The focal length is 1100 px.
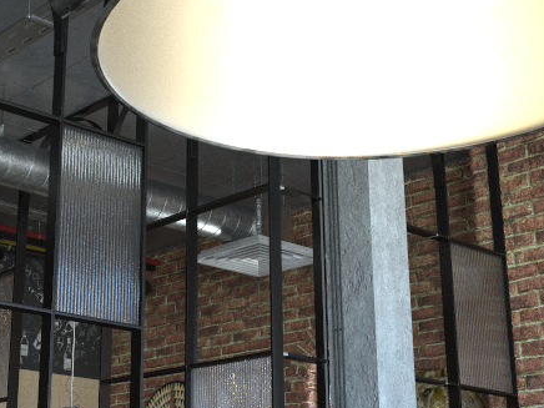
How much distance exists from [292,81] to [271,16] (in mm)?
78

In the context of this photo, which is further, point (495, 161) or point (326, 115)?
point (495, 161)

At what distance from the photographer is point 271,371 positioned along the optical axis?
3676 mm

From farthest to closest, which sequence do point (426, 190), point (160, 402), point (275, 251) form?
point (160, 402) → point (426, 190) → point (275, 251)

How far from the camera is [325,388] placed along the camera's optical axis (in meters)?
3.85

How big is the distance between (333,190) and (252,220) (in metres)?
1.54

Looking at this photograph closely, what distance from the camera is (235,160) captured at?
5520 mm

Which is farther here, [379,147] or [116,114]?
[116,114]

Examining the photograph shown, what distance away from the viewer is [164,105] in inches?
45.7

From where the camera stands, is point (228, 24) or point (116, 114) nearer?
point (228, 24)

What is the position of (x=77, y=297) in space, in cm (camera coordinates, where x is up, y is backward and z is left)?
(-27, -318, 57)

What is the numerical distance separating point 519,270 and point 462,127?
3.64 metres

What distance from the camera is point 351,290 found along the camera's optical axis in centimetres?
386

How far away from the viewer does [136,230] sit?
3.40 meters

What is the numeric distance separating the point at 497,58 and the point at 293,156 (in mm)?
243

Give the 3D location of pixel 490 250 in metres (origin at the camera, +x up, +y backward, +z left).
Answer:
(-0.19, -4.77, -0.91)

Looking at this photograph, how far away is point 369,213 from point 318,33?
262 centimetres

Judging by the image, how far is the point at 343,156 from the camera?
4.15ft

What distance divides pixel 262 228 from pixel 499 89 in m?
4.30

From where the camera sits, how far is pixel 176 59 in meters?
1.18

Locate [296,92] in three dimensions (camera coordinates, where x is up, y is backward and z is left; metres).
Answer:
(0.13, -1.27, -0.03)

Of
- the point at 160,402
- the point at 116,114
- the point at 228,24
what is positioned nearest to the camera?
the point at 228,24

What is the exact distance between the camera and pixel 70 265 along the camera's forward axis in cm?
318
